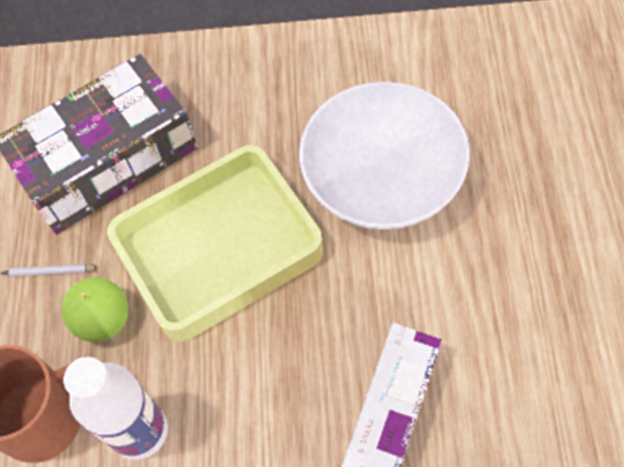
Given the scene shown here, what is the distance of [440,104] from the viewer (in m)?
0.83

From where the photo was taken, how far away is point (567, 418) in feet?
2.44

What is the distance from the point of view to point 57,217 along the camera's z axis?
0.83 m

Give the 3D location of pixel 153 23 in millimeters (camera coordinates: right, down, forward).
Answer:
(-376, -498, 2035)

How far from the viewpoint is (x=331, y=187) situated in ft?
2.77

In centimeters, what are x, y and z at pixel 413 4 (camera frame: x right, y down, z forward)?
(23.6, -53.6, 202.0)

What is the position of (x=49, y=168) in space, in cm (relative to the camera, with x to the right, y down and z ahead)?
(-24.9, -6.2, 80.7)

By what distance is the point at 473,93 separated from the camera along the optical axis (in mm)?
898

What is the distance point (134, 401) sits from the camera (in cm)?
65.0

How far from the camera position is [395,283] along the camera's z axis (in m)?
0.81

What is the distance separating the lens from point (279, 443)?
746 millimetres

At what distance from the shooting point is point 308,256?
79.4cm
